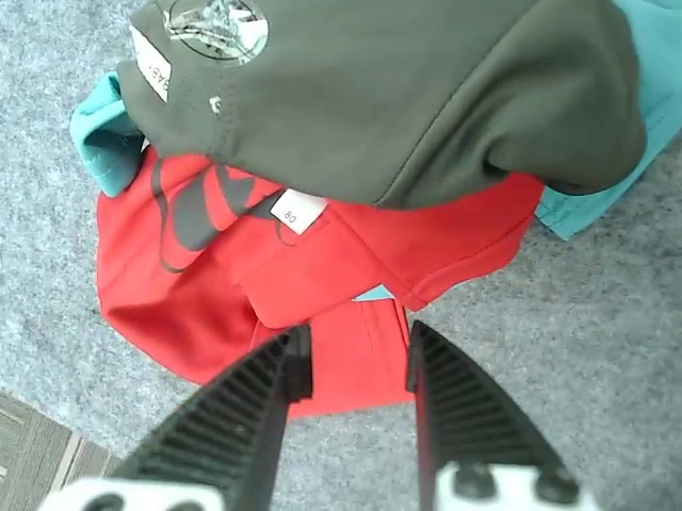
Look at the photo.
- dist the surface at <107, 117> to the surface at <221, 141>: 50 mm
- sensor-to-surface at <624, 250> distance: 234 mm
- sensor-to-surface at <609, 479> distance: 250 mm
- the surface at <107, 117> range from camera: 174 mm
- the surface at <500, 141> depth: 154 mm
- the surface at <221, 141> depth: 156 mm
- distance from camera to the surface at <273, 18>: 148 mm
